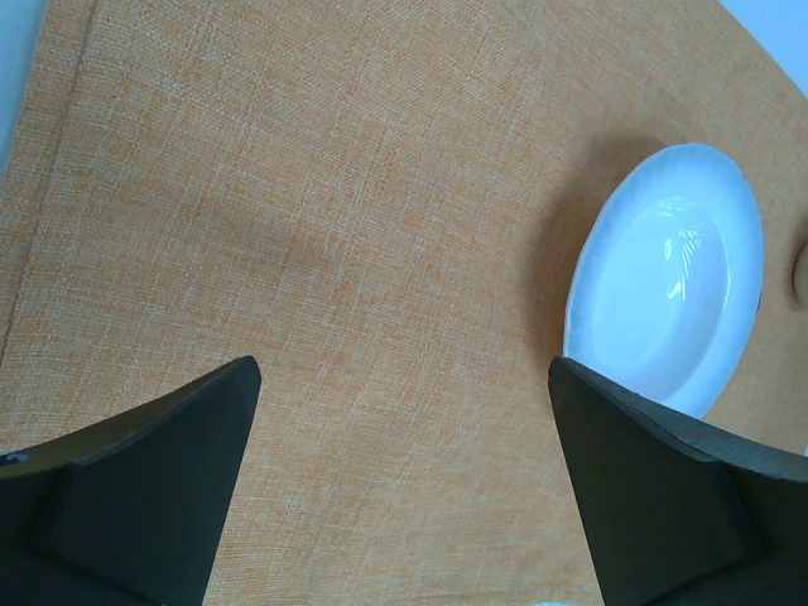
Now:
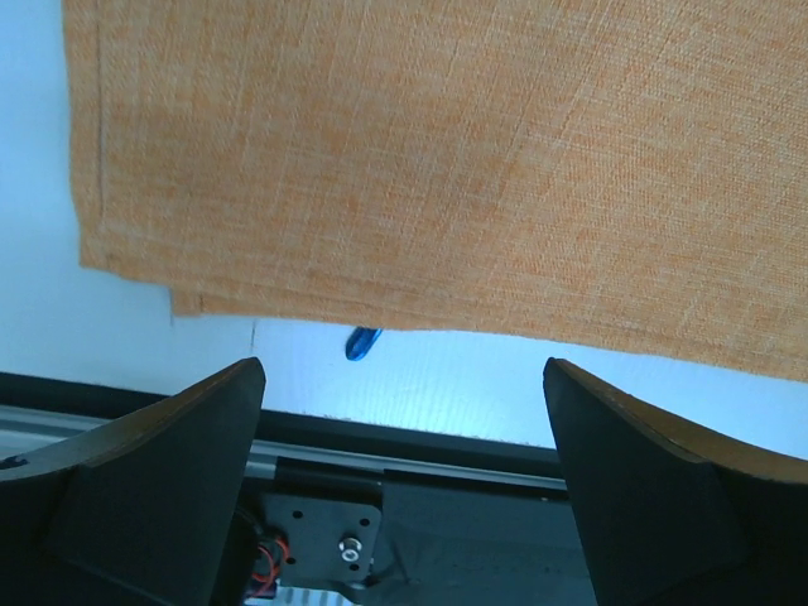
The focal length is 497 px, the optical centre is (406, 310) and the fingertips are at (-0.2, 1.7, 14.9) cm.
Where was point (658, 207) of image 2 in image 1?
[457, 505]
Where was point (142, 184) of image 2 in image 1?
out of view
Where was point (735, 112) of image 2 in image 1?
[498, 442]
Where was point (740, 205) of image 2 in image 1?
[503, 493]
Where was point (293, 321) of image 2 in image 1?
out of view
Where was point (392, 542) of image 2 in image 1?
out of view
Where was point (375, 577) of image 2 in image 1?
out of view
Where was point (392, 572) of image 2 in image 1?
out of view
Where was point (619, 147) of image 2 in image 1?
[434, 477]
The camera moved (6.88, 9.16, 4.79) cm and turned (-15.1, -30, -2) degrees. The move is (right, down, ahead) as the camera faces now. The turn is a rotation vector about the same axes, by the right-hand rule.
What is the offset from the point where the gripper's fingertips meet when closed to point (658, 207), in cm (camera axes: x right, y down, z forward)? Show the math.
Match in image 1: (457, 505)
Lens distortion: small
With the camera's turn undone = (457, 505) rotated by (15.1, 30, 2) degrees = (744, 394)
Shift in y = 394 − 207 = 187 px
Pixels from centre = 394 − 310 = 84 px
Depth = (focal length × move down − pixels from centre × move ahead) / shift = (497 × 9.16 − 84 × 4.79) / 187 = (4552.52 − 402.36) / 187 = 4150.16 / 187 = 22.2 cm
Right of the camera ≈ 11.4 cm
Down from the camera ≈ -4.7 cm
Offset = (right, down, depth) − fingertips = (11.4, -4.7, 22.2) − (-0.2, 1.7, 14.9) = (11.6, -6.4, 7.3) cm
Would the fingertips close on that exact spot? no
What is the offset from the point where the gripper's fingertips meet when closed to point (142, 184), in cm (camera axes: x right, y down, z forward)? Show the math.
Match in image 1: out of view, so can't triangulate
Depth ≈ 20.7 cm
Right of the camera ≈ -11.2 cm
Down from the camera ≈ -5.3 cm
Offset = (right, down, depth) − fingertips = (-11.2, -5.3, 20.7) − (-0.2, 1.7, 14.9) = (-11.0, -7.0, 5.8) cm
Would the fingertips close on that exact spot? no
